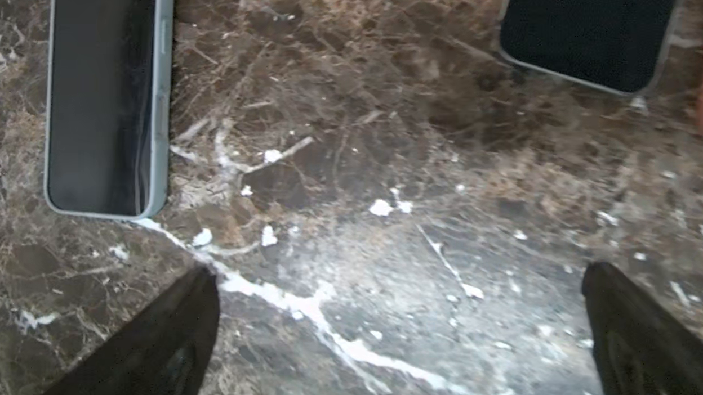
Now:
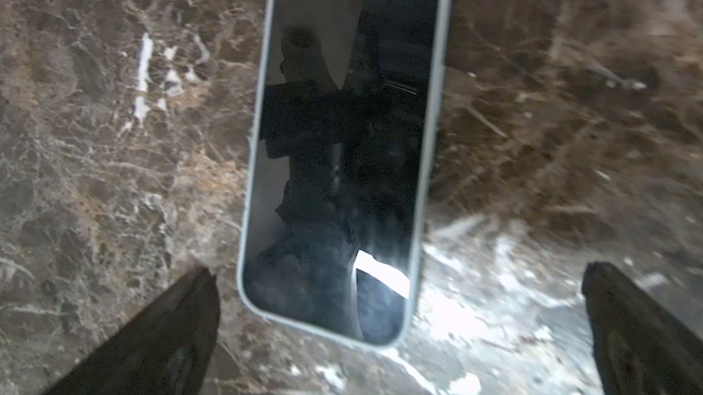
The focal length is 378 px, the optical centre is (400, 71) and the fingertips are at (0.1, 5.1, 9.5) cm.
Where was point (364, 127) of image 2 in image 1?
[129, 72]
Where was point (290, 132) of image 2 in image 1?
[72, 81]
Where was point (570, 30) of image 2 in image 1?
out of view
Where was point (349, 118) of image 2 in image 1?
[110, 65]
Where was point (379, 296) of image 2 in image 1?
[134, 181]
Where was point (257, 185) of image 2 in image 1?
[52, 122]
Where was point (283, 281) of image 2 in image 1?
[74, 186]
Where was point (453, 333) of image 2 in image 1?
[193, 203]
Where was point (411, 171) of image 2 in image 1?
[149, 93]
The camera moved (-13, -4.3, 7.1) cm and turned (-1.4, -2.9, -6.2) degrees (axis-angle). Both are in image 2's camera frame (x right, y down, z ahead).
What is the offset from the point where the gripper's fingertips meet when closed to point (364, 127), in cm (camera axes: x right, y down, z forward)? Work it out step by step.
Match in image 1: (129, 72)
Lens distortion: small
With the camera's turn undone = (129, 72) rotated by (1.4, 2.9, 6.2) degrees = (159, 36)
Shift in x = 159 - 364 = -205 px
Pixels from centre = 159 - 400 = -241 px
Depth = (focal length × move right - pixels from centre × move ahead) / shift = (378 × (-13) - (-241) × 7.1) / (-205) = (-4914 - (-1711.1)) / (-205) = -3202.9 / (-205) = 15.6 cm
Right of the camera = (x - centre x) × depth / focal length = (364 - 400) × 15.6 / 378 = -1.5 cm
Down from the camera = (y - centre y) × depth / focal length = (127 - 71) × 15.6 / 378 = 2.3 cm
Offset = (right, down, depth) - fingertips = (-1.5, 2.3, 15.6) - (0.1, 5.1, 9.5) = (-1.6, -2.8, 6.1) cm
Between the fingers? no
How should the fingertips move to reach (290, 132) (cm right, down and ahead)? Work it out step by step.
Match in image 1: (72, 81)
Lens distortion: small
With the camera's turn undone = (72, 81) rotated by (1.4, 2.9, 6.2) degrees = (105, 39)
Shift in x = 105 - 290 = -185 px
Pixels from centre = 105 - 400 = -295 px
Depth = (focal length × move right - pixels from centre × move ahead) / shift = (378 × (-13) - (-295) × 7.1) / (-185) = (-4914 - (-2094.5)) / (-185) = -2819.5 / (-185) = 15.2 cm
Right of the camera ≈ -4.4 cm
Down from the camera ≈ 2.3 cm
Offset = (right, down, depth) - fingertips = (-4.4, 2.3, 15.2) - (0.1, 5.1, 9.5) = (-4.5, -2.8, 5.7) cm
Between the fingers? no
